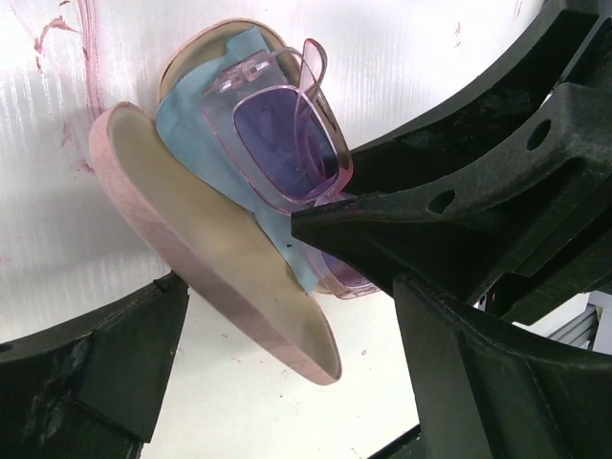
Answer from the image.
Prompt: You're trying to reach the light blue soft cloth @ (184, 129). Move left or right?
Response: left

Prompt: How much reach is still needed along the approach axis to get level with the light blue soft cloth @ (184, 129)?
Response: 5.0 centimetres

